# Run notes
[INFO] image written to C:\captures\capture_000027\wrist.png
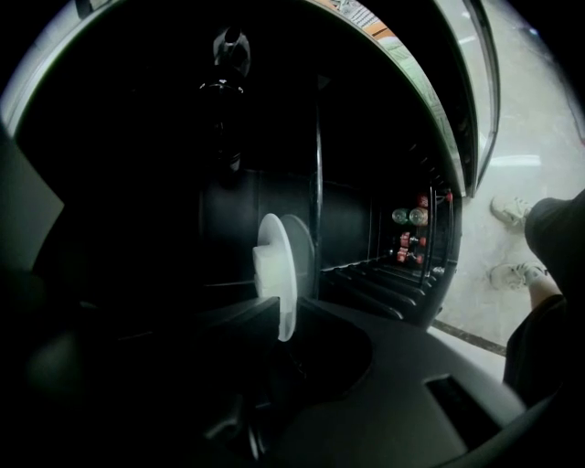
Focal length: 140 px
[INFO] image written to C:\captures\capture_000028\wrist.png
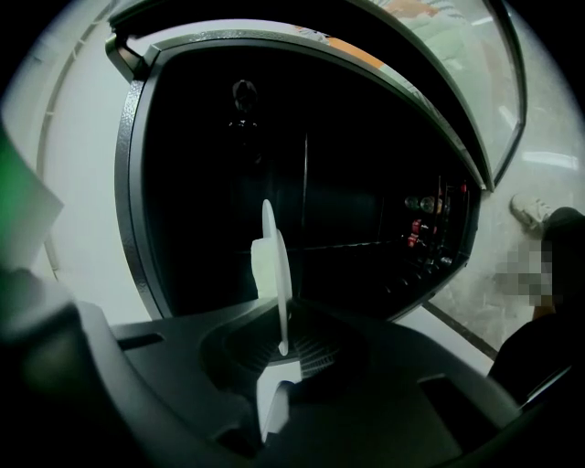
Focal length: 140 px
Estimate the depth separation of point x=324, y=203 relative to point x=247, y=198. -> Approximately 0.065 m.
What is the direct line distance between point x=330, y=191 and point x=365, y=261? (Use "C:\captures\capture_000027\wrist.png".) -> Approximately 0.301 m.
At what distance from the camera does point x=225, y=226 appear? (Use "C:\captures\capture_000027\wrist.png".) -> Approximately 0.290 m.
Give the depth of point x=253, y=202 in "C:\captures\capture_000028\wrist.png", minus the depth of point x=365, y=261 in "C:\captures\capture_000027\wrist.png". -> -0.117 m.
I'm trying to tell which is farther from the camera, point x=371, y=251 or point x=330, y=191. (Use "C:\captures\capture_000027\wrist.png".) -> Point x=371, y=251.
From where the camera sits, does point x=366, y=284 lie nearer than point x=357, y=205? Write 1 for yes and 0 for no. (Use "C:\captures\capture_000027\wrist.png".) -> 1
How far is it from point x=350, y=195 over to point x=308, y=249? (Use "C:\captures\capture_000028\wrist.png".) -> Approximately 0.232 m.
